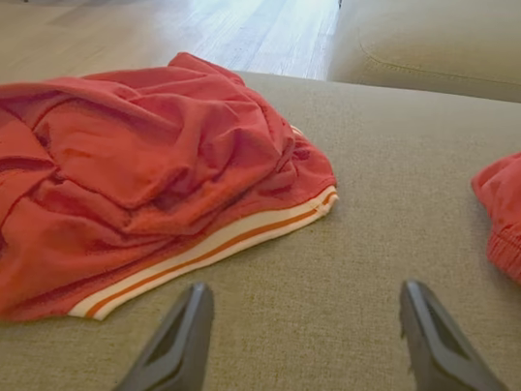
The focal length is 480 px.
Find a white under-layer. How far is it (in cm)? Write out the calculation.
Position in the image: (266, 225)
Edges: (70, 315), (336, 193)
Span in the image = √((336 − 70)² + (315 − 193)²) = 293 px
Actual span ≈ 14.9 cm
Depth = focal length × actual span ÷ span in the image = 480 × 14.9 ÷ 293 = 24.4 cm
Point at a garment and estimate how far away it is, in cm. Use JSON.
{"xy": [137, 171], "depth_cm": 24.3}
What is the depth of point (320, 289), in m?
0.23
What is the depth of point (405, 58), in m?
0.66
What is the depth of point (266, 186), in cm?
26.5
